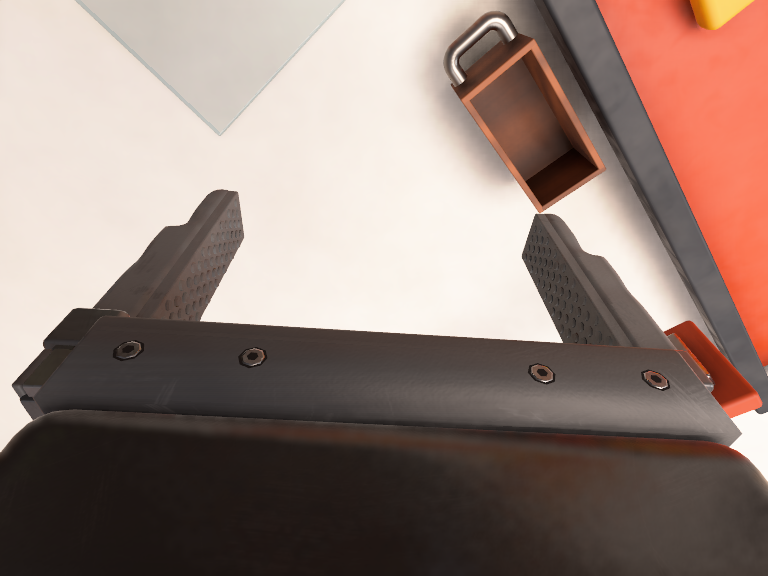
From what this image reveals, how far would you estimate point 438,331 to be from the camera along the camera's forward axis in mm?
537

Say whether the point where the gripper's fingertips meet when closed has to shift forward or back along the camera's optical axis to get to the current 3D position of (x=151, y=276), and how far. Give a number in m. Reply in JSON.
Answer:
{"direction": "back", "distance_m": 0.055}

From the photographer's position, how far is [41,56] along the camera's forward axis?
13.94 inches

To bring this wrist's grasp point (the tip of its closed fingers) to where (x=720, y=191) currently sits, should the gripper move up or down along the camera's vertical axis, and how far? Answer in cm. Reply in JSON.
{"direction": "up", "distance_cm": 7.2}

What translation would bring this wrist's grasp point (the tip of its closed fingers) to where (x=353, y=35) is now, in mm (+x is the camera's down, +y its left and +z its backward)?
(-184, 26, -183)

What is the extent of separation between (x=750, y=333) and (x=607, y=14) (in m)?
0.444

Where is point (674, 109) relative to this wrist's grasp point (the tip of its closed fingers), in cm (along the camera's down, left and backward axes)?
(-13.4, -25.7, -20.9)

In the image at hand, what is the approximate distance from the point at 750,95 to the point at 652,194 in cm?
11.8

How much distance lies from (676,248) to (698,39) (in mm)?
178

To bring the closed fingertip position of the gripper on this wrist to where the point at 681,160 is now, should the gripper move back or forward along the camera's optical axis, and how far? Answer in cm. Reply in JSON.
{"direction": "forward", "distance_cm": 23.6}

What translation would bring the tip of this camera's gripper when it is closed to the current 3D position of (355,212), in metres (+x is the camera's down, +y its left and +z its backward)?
(-0.055, 0.031, -0.277)

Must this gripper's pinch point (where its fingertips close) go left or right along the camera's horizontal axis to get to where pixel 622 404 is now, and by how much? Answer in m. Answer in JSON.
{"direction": "right", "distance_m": 0.039}

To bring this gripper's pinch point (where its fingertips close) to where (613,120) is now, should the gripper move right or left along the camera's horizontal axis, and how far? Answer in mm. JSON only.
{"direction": "right", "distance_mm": 182}

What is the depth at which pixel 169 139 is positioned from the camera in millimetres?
395

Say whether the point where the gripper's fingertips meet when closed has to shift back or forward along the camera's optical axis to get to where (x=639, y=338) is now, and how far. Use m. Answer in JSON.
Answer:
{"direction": "back", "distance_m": 0.060}

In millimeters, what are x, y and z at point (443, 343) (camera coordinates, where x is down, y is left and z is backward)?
(10, -11, -78)

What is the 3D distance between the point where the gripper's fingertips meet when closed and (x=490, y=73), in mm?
200

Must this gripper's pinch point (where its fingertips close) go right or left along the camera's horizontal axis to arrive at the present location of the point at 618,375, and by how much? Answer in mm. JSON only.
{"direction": "right", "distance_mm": 41}

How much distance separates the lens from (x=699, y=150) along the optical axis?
0.392 meters

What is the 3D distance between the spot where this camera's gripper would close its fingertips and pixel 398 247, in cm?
30.3
